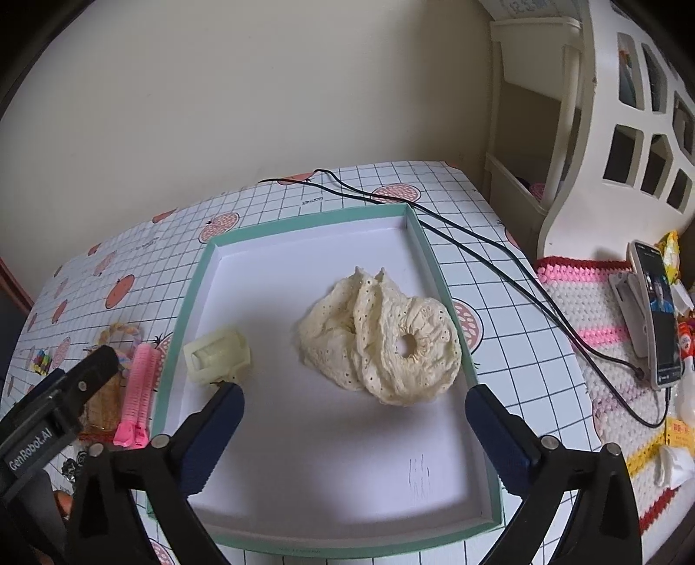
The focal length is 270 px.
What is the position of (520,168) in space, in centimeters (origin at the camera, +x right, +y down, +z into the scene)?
(33.8, -27.7, 40.6)

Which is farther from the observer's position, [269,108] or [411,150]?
[411,150]

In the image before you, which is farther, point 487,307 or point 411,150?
point 411,150

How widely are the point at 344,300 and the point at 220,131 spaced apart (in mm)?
416

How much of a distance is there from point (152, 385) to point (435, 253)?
1.026 ft

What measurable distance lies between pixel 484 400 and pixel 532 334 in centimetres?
15.0

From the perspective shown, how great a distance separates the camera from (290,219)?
27.5 cm

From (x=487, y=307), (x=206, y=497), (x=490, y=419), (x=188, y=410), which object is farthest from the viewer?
(x=487, y=307)

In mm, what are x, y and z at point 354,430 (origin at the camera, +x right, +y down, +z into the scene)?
(1, 82, 164)

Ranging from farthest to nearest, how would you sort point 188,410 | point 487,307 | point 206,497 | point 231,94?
point 231,94
point 487,307
point 188,410
point 206,497

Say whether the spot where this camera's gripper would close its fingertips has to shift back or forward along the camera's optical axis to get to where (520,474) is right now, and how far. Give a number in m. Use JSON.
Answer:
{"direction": "back", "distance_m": 0.073}

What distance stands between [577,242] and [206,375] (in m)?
0.387

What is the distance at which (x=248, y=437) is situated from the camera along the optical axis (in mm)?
166

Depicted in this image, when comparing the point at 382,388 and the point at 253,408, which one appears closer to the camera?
the point at 382,388

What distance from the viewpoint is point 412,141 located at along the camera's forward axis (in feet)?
1.329

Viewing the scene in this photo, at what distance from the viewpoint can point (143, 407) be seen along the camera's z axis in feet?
0.565

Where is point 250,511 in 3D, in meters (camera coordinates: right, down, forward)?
(-0.069, 0.139, 0.131)

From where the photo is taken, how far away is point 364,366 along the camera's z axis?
0.496 ft

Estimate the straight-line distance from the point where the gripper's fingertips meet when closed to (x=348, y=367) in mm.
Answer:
35

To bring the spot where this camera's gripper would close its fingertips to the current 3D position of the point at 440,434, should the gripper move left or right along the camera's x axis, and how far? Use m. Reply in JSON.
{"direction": "right", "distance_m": 0.057}

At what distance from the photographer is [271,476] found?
0.485 ft

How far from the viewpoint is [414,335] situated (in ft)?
0.591

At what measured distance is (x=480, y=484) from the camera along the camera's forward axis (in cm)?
12.6

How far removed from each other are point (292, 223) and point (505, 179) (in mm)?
359

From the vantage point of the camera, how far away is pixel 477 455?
13.6cm

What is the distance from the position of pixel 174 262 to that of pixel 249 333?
205 millimetres

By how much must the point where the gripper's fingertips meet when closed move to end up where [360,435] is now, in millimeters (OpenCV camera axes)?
(4, 48, 32)
